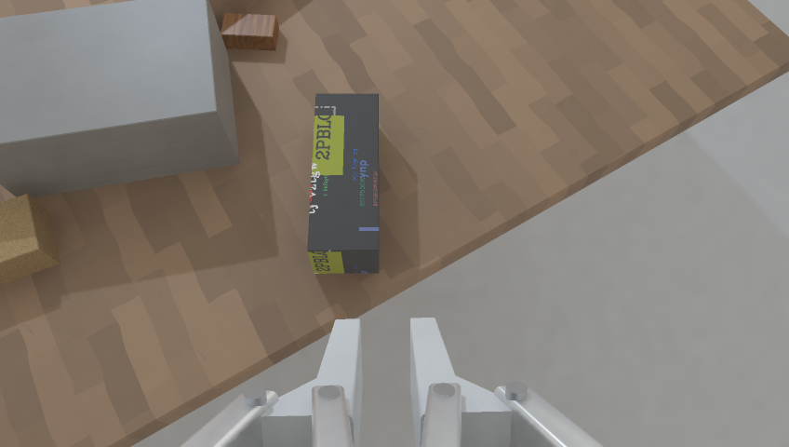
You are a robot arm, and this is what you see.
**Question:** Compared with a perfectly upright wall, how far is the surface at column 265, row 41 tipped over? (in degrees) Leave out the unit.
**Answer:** 2

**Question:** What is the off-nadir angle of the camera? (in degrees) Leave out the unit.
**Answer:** 25

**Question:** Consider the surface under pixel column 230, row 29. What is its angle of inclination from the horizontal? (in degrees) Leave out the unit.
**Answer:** 0

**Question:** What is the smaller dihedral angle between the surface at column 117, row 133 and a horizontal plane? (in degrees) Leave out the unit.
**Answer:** 90

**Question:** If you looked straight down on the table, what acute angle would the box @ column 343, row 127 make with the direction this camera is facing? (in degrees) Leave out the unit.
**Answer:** 4

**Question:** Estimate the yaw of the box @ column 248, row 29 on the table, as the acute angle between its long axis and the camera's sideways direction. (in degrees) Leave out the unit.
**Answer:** 2

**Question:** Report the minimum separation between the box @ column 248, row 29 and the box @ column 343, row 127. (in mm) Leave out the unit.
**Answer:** 109

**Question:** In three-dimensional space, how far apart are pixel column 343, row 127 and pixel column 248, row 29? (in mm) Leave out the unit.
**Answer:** 179

